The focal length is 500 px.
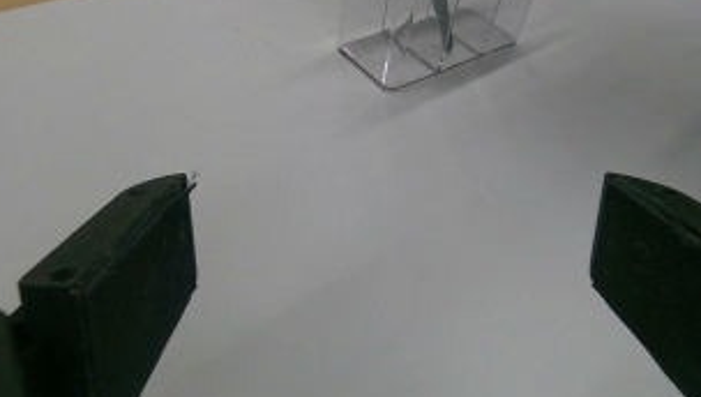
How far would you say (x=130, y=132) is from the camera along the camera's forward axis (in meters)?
0.263

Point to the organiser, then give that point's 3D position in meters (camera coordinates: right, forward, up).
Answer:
[383,8], at (0.019, 0.274, 0.107)

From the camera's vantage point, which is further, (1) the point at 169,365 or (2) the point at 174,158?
(2) the point at 174,158

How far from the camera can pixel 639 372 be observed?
20.5cm

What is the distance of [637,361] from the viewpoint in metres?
0.208

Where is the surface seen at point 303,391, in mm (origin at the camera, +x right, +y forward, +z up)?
(-17, 186, -70)

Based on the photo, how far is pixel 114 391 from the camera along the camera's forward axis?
69 mm

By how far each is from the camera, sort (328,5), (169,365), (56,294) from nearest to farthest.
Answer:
(56,294), (169,365), (328,5)

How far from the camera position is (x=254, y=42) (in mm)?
330

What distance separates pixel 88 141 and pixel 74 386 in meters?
0.223

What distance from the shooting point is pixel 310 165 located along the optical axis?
26.1cm

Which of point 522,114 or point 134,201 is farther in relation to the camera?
point 522,114

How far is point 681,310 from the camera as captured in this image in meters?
0.078

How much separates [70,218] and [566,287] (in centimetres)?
22.6

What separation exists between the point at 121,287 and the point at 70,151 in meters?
0.216

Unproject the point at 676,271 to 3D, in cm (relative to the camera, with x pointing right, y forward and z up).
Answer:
(5.0, 7.8, -1.1)

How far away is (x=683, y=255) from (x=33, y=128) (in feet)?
0.946

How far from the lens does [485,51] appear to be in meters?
0.341
